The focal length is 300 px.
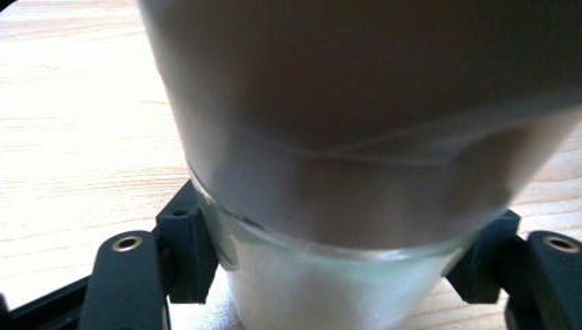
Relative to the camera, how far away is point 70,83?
28.1 centimetres

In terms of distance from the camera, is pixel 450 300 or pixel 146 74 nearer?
pixel 450 300

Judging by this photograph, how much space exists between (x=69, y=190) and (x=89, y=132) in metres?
0.060

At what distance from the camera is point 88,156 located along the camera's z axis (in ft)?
0.702

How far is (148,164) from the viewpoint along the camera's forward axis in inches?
8.31

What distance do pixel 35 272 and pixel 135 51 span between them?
256 mm

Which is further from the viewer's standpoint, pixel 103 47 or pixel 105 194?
pixel 103 47

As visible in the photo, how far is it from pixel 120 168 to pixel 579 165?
0.341 metres

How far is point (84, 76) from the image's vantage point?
28.9 centimetres

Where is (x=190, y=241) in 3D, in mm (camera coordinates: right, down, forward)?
(-26, 19, 75)

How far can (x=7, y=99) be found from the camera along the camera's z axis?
0.847 ft

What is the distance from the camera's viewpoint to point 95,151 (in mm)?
217

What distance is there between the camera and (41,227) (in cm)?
17.3

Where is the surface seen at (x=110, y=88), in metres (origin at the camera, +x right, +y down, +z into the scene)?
(-0.169, -0.071, 0.276)

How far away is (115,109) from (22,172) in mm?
82

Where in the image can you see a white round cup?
[330, 227]

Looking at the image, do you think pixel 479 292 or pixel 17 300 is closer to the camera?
pixel 479 292

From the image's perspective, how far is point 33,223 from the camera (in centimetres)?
17.4
